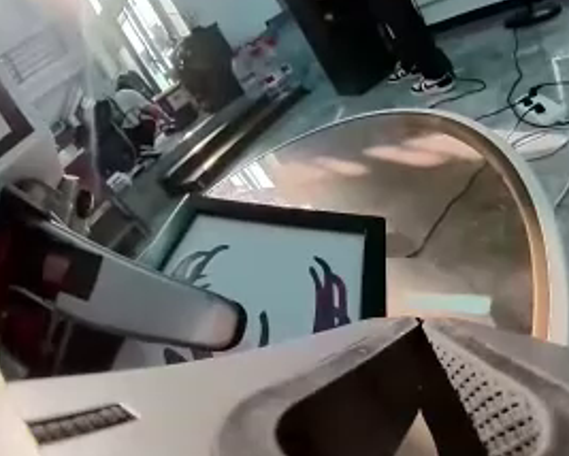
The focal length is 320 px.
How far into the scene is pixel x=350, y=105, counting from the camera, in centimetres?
205.6
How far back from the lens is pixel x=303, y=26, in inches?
82.2
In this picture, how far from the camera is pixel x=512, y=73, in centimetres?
106.7
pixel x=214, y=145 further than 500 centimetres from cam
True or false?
False.
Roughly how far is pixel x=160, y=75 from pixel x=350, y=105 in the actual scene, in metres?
5.030
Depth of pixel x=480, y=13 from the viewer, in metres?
1.918
